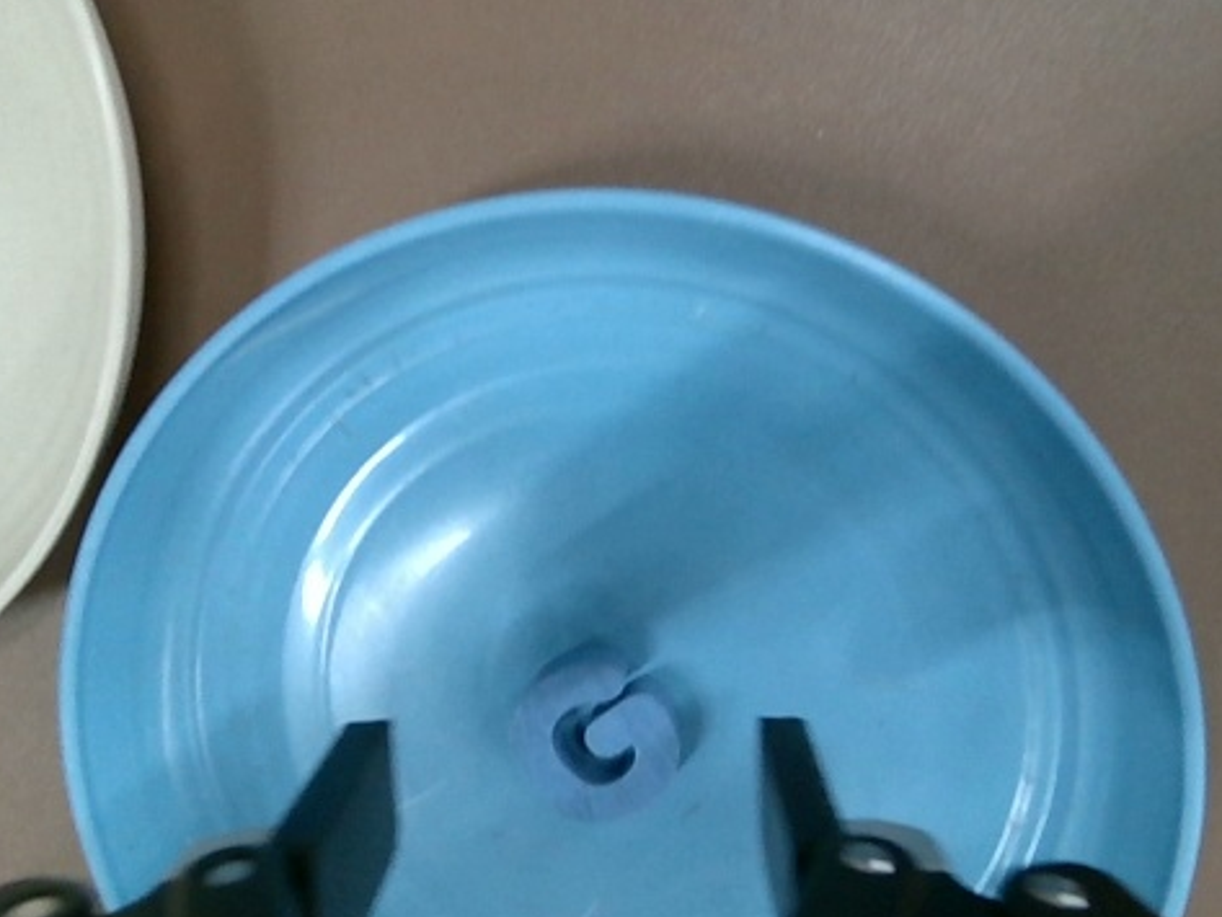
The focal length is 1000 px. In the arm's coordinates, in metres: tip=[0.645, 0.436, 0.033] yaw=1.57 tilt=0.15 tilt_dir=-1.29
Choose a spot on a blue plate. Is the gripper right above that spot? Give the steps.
Blue plate: at (944, 450)
Going straight down, the gripper lands at: (595, 704)
Offset right in the image ≈ 0.061 m
Offset up in the image ≈ 0.048 m
Image right, in the arm's axes = (cos(yaw), sin(yaw)) = (cos(1.57), sin(1.57)) = (0.001, 1.000)
Image up, in the arm's axes = (-sin(yaw), cos(yaw)) = (-1.000, 0.001)
Move = offset right * image right + offset up * image up = 0.061 * (0.001, 1.000) + 0.048 * (-1.000, 0.001) = (-0.048, 0.061) m
Goal = tip + move = (0.645, 0.436) + (-0.048, 0.061) = (0.597, 0.497) m
Distance to move = sqrt((-0.048)^2 + 0.061^2) = 0.078 m
Lined up (within 0.02 m)? 0.078 >= 0.02, so no
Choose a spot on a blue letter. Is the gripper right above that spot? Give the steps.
Blue letter: at (608, 732)
Going straight down, the gripper lands at: (595, 704)
Offset right in the image ≈ 0.003 m
Offset up in the image ≈ -0.005 m
Image right, in the arm's axes = (cos(yaw), sin(yaw)) = (cos(1.57), sin(1.57)) = (0.001, 1.000)
Image up, in the arm's axes = (-sin(yaw), cos(yaw)) = (-1.000, 0.001)
Move = offset right * image right + offset up * image up = 0.003 * (0.001, 1.000) + (-0.005) * (-1.000, 0.001) = (0.005, 0.003) m
Goal = tip + move = (0.645, 0.436) + (0.005, 0.003) = (0.650, 0.439) m
Distance to move = sqrt(0.005^2 + 0.003^2) = 0.006 m
Lined up (within 0.02 m)? 0.006 < 0.02, so yes
